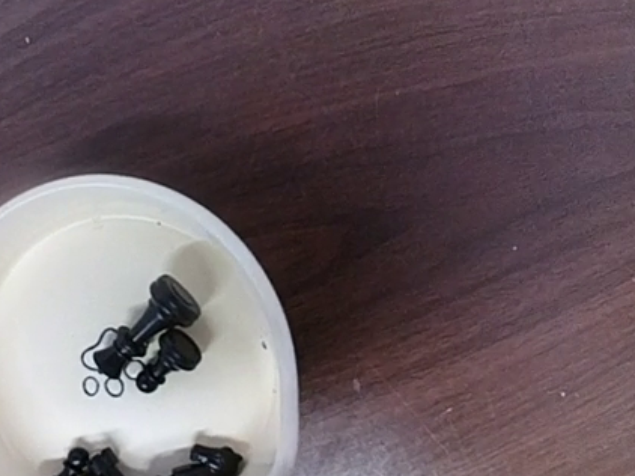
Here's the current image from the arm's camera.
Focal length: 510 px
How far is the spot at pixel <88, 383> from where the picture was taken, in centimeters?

16.3

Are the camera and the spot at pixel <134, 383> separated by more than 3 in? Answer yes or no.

Yes.

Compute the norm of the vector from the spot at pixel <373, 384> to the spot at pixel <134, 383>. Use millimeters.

86

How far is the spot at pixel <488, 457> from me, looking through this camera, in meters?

0.179

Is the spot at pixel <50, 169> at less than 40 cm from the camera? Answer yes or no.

Yes.

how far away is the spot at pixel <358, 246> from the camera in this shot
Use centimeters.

18.5

